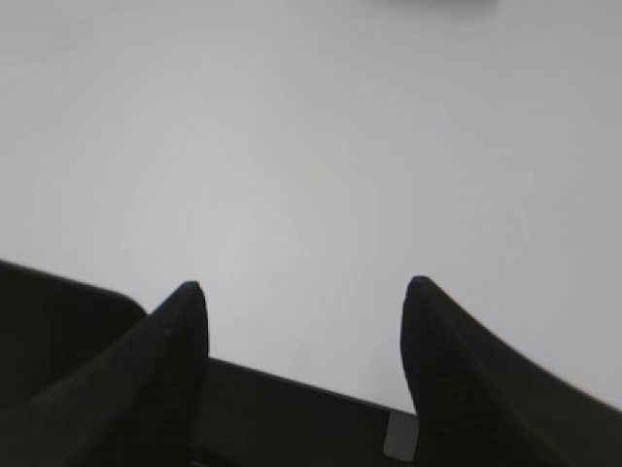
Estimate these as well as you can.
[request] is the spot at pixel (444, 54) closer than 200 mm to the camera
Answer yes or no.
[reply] No.
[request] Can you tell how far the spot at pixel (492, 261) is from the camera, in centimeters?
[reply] About 33.8 cm.
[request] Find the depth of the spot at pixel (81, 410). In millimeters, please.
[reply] About 68 mm.
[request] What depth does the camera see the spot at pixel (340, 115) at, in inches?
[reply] About 15.5 in.
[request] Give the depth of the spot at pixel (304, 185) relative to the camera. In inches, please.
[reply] About 14.3 in.
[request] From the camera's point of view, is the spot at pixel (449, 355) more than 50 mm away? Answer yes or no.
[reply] Yes.
